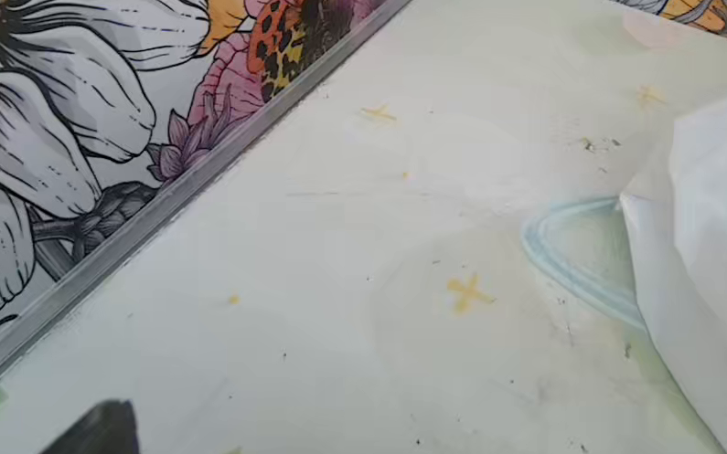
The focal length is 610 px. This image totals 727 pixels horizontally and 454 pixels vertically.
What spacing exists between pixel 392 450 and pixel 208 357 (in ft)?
0.290

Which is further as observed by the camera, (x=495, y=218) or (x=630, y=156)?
(x=630, y=156)

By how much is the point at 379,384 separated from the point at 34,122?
7.78 inches

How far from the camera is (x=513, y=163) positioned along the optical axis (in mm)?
375

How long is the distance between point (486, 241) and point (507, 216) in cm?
2.3

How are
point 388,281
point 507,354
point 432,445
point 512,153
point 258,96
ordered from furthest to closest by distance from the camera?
point 258,96 > point 512,153 > point 388,281 > point 507,354 > point 432,445

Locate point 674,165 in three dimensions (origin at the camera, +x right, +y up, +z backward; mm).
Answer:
(131, 24, -246)

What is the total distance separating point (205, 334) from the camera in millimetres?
303

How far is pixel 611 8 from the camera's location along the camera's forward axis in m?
0.499

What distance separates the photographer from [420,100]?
41.0 centimetres

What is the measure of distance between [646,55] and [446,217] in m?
0.242

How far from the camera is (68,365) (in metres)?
0.294

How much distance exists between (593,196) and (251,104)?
0.248m

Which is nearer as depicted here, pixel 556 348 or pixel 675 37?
pixel 556 348

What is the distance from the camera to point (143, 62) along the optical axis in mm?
350

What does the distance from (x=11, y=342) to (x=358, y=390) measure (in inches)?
7.51

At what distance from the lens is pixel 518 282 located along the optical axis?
320 millimetres

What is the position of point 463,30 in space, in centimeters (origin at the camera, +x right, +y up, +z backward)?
(7.9, 14.6, -46.7)

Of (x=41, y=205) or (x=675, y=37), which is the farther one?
(x=675, y=37)

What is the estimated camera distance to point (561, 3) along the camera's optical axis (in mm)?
502

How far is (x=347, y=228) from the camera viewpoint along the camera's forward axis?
342 mm

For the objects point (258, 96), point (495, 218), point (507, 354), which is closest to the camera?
point (507, 354)

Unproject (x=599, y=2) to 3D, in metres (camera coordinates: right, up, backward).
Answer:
(0.210, 0.186, -0.504)
